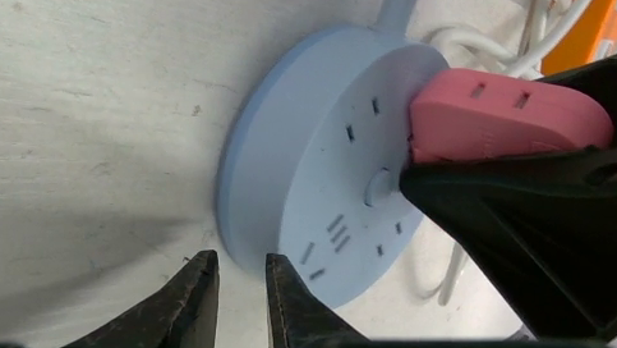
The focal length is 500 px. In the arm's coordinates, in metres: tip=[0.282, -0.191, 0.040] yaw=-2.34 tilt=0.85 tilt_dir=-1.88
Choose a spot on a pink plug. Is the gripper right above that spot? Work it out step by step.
Pink plug: at (470, 114)
Spot straight below the gripper: (191, 234)
Error right in the image ≈ 0.064 m
Error up in the image ≈ 0.038 m
Image right, in the arm's axes = (cos(yaw), sin(yaw)) = (cos(-2.34), sin(-2.34)) = (-0.696, -0.718)
Image up, in the arm's axes = (-sin(yaw), cos(yaw)) = (0.718, -0.696)
Move = error right × image right + error up × image up = 0.064 × (-0.696, -0.718) + 0.038 × (0.718, -0.696) = (-0.017, -0.072) m
Goal = tip + move = (0.282, -0.191) + (-0.017, -0.072) = (0.265, -0.263) m
Length of the move = √((-0.017)² + (-0.072)²) = 0.074 m
Lined up (within 0.02 m)? 0.074 ≥ 0.02, so no
